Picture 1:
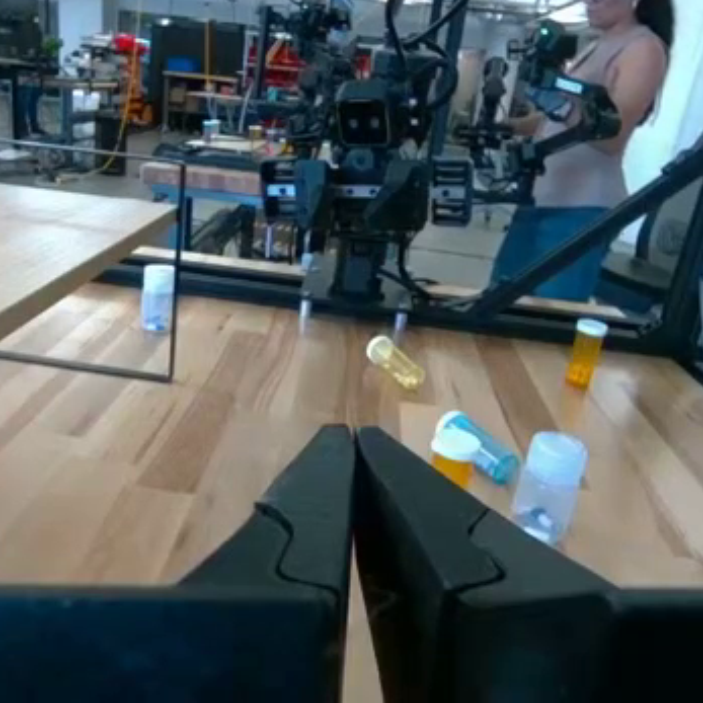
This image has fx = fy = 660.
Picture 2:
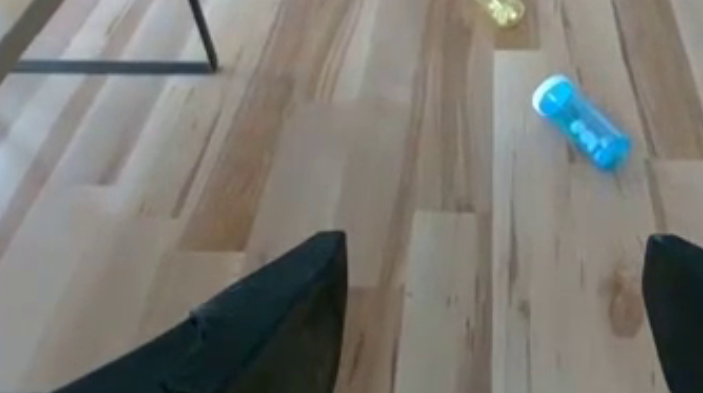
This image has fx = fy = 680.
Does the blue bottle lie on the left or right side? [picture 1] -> right
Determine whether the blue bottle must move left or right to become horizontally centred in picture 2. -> left
